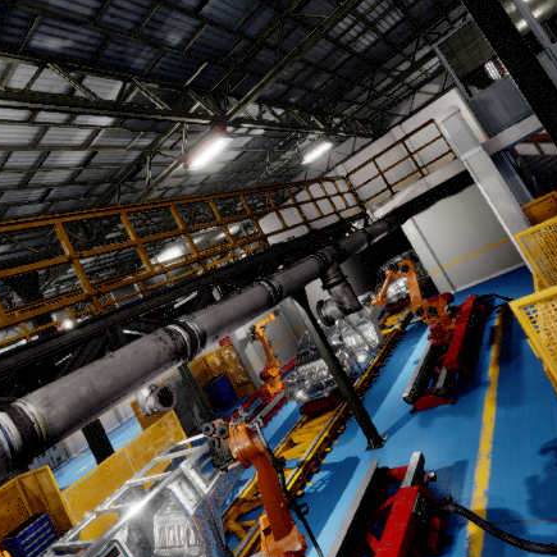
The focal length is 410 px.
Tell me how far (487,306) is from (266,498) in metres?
10.4

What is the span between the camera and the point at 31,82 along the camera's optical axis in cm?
647

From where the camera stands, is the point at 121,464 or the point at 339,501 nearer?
the point at 339,501

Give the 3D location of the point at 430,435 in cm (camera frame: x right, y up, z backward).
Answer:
(258, -265, -745)

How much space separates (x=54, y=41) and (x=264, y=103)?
7655mm

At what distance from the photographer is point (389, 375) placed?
11197mm

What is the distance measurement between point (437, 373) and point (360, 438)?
2.27m

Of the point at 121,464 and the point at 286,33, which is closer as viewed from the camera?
the point at 286,33

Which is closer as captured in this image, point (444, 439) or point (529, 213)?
point (444, 439)

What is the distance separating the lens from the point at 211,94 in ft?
35.5

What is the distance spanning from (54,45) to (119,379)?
640cm

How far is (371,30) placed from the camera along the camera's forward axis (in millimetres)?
12577

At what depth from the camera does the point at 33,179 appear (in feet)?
35.1

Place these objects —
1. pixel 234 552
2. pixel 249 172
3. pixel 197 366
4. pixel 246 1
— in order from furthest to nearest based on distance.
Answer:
pixel 249 172 > pixel 197 366 > pixel 246 1 > pixel 234 552

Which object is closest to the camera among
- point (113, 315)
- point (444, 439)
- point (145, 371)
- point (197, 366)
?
point (145, 371)

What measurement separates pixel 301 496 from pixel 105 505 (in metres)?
3.31

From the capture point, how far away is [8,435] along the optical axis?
314 centimetres

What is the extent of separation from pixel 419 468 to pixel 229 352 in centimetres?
1184

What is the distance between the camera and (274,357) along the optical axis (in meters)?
14.1

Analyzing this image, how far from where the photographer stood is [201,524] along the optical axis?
5899mm

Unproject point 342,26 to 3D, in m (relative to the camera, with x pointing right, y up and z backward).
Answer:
(1.86, 7.42, -11.53)

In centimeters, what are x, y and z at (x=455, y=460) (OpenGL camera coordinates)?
(258, -264, -649)

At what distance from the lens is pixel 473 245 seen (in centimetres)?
1529
